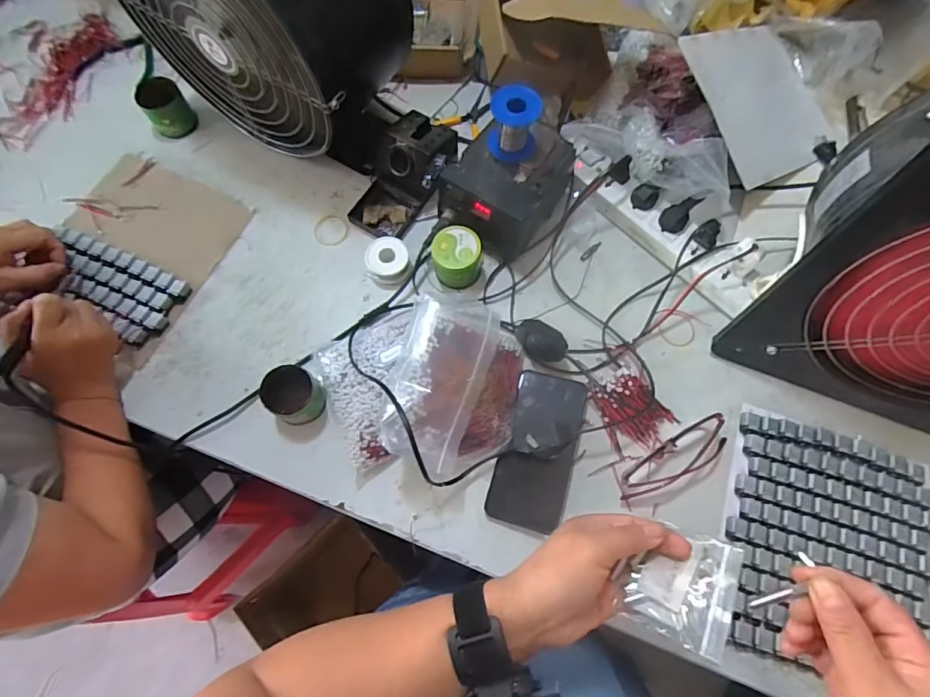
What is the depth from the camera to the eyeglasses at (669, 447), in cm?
51.9
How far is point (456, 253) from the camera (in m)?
0.56
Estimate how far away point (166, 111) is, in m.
0.63
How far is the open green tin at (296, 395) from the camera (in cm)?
52.3
